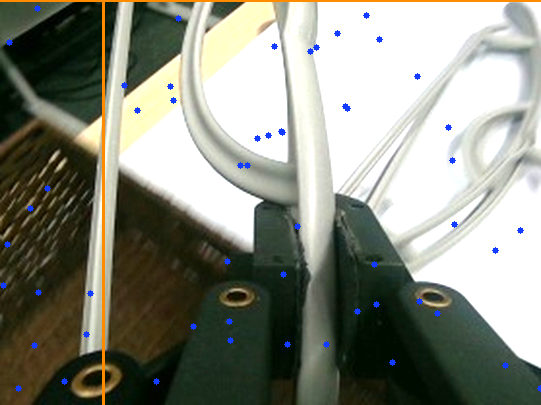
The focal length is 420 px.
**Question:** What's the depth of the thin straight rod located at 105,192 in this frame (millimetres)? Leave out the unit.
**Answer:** 172

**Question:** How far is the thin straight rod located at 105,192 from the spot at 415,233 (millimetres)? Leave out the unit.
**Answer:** 264

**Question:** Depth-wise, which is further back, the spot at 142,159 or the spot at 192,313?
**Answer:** spot at 142,159

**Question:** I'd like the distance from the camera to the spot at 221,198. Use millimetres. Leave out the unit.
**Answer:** 404

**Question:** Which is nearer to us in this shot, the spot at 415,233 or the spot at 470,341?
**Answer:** spot at 470,341

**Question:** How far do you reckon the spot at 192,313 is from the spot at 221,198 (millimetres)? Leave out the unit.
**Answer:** 124

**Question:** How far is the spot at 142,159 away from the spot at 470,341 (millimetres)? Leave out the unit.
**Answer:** 429

